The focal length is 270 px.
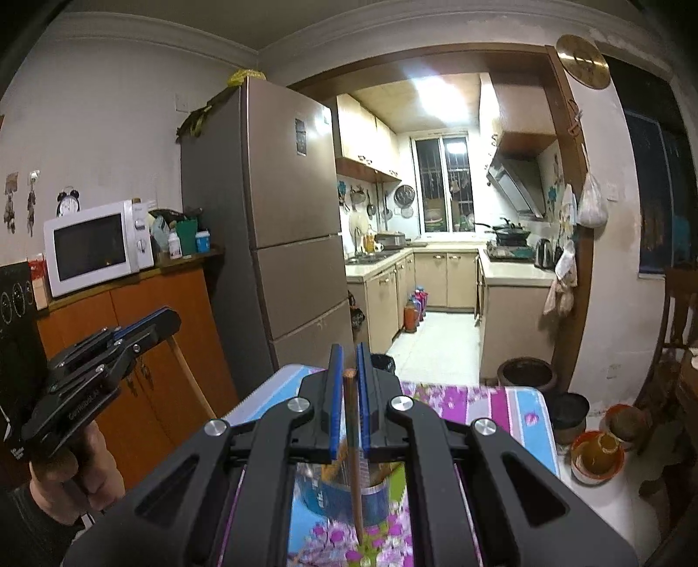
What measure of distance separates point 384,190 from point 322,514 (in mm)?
3537

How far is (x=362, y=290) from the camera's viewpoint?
184.0 centimetres

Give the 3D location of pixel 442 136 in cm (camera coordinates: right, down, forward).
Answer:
(120.3, -199.1, 296.3)

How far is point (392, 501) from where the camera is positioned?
340 millimetres

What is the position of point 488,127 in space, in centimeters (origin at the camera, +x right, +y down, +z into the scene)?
(112.2, -130.8, 167.0)

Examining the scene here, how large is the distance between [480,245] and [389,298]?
54.83 inches

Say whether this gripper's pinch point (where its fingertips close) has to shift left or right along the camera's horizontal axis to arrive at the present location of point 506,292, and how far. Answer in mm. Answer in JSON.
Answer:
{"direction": "right", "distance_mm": 920}

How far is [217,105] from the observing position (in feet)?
2.785

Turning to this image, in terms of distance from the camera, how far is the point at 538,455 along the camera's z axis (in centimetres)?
34.9

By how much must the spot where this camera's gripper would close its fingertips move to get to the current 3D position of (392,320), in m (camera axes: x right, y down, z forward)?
(0.377, 0.253, 2.253)

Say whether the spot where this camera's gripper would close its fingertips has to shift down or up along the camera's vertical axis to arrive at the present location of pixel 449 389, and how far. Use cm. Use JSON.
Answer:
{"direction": "down", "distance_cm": 22.4}

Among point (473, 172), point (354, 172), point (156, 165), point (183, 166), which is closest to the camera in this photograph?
point (156, 165)

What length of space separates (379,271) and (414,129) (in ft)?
7.287

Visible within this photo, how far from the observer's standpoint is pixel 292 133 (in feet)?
3.167

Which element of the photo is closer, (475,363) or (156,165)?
(156,165)

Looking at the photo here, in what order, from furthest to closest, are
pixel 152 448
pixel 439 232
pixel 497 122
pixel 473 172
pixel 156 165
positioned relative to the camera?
pixel 439 232
pixel 473 172
pixel 497 122
pixel 156 165
pixel 152 448

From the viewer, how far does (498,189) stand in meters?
2.693

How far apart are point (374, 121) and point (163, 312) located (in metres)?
2.902

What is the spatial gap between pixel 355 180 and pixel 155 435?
114.96 inches

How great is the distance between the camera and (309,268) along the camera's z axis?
113.0 cm

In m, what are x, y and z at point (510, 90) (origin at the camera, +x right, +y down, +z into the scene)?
(0.949, -1.176, 1.044)

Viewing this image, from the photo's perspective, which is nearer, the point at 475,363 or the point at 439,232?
the point at 475,363

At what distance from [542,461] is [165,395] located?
114.3cm

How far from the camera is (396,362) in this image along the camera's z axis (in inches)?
85.15

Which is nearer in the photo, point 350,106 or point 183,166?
point 183,166

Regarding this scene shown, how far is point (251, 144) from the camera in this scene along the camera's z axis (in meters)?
0.803

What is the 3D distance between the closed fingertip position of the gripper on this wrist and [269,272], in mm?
871
